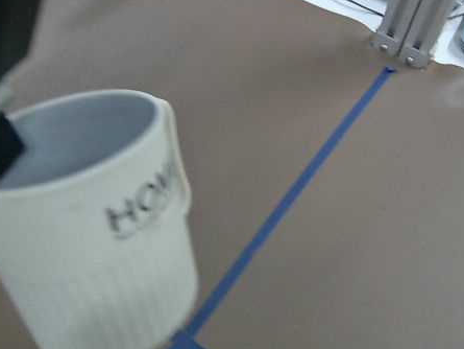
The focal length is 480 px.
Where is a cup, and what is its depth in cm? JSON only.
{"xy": [79, 229], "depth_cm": 18.2}
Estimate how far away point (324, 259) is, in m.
0.405
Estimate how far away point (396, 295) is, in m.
0.390
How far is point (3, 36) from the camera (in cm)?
16.5
